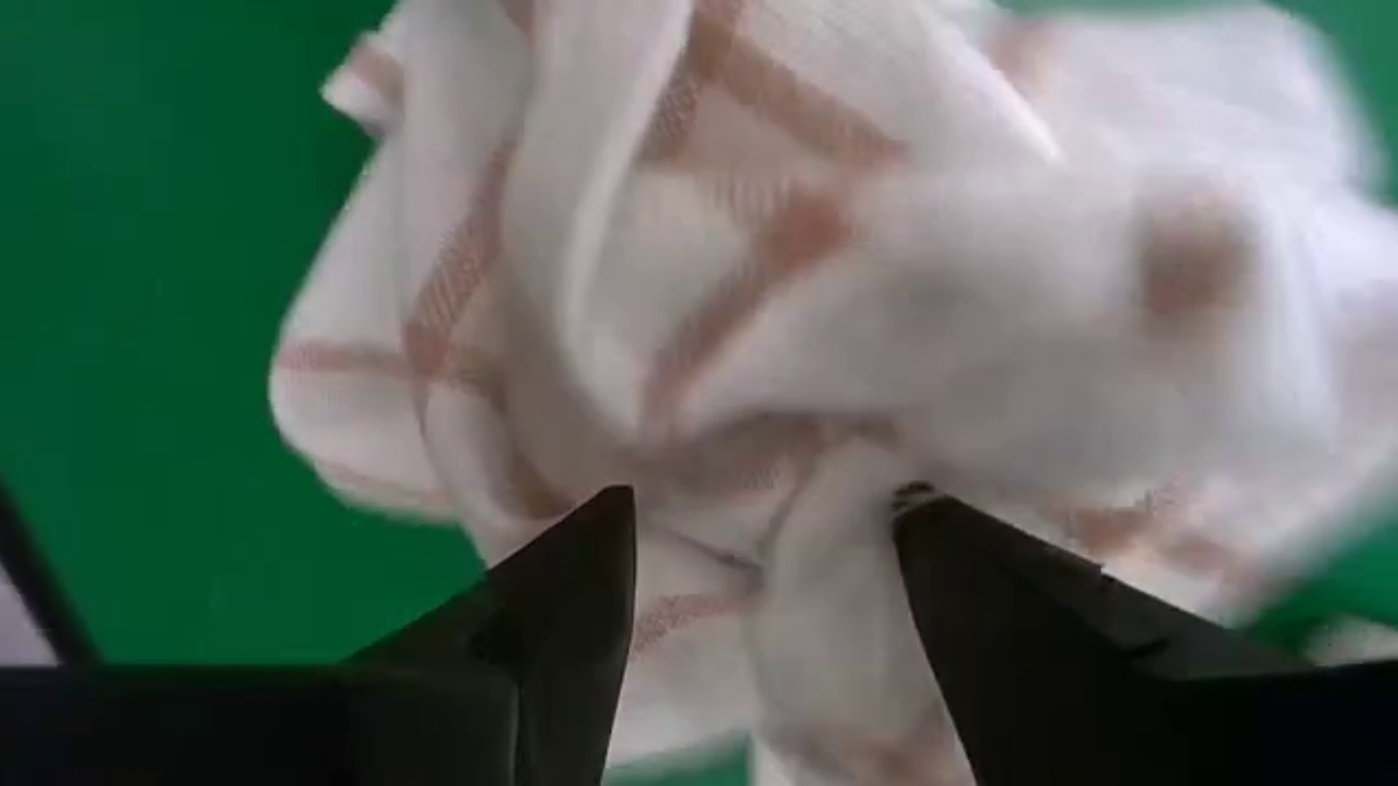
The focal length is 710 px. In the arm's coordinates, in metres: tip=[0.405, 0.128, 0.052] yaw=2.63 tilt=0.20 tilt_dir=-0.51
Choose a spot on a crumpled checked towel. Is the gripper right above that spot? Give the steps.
Crumpled checked towel: at (719, 415)
Where the gripper would land: (781, 504)
Offset right in the picture ≈ -0.010 m
Offset up in the picture ≈ 0.015 m
Picture right, in the arm's axes = (cos(yaw), sin(yaw)) = (cos(2.63), sin(2.63)) = (-0.872, 0.490)
Picture up, in the arm's axes = (-sin(yaw), cos(yaw)) = (-0.490, -0.872)
Move = offset right × picture right + offset up × picture up = -0.010 × (-0.872, 0.490) + 0.015 × (-0.490, -0.872) = (0.001, -0.018) m
New position = tip + move = (0.405, 0.128) + (0.001, -0.018) = (0.406, 0.110) m
Distance to move = √(0.001² + (-0.018)²) = 0.018 m
Lined up (within 0.02 m)? 0.018 < 0.02, so yes
